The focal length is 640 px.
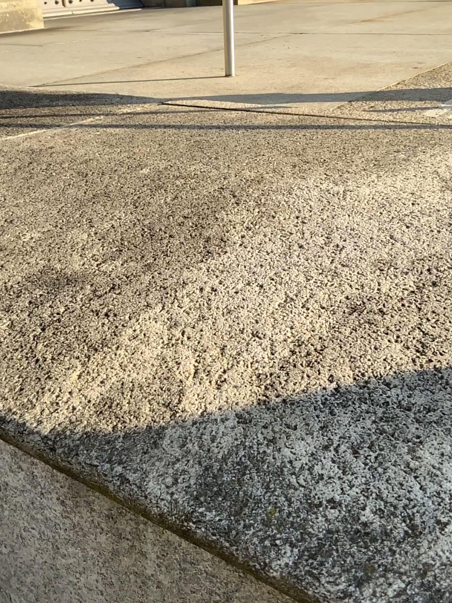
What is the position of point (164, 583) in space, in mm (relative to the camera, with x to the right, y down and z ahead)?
(-76, 346, 786)

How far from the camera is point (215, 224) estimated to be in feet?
3.28

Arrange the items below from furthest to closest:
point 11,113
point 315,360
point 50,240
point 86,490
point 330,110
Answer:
point 11,113
point 330,110
point 50,240
point 86,490
point 315,360

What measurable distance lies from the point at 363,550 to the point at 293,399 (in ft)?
0.57

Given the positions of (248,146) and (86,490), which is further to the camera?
(248,146)

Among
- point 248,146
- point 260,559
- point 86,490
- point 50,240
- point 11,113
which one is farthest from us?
point 11,113

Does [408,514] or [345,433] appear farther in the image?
[345,433]

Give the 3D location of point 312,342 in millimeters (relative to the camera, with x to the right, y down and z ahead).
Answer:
(91, 44, 683)

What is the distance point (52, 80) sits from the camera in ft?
8.42

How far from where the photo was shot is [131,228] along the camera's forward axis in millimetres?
1009

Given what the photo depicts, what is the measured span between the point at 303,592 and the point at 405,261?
1.63ft

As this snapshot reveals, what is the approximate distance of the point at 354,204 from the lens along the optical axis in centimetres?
104

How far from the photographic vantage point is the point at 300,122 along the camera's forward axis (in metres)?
1.61

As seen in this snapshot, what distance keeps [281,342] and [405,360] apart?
0.42 ft

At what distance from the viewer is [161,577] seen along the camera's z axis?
2.57 ft

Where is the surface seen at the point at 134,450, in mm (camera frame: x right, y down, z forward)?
(-80, 131, 558)

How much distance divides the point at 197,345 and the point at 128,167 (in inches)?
27.5

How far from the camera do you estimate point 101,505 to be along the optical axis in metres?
0.80

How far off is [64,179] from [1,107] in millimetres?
912

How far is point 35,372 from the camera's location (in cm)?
67

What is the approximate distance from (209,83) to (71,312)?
5.90 feet

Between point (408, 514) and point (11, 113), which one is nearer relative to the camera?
point (408, 514)

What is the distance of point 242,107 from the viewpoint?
1831 mm
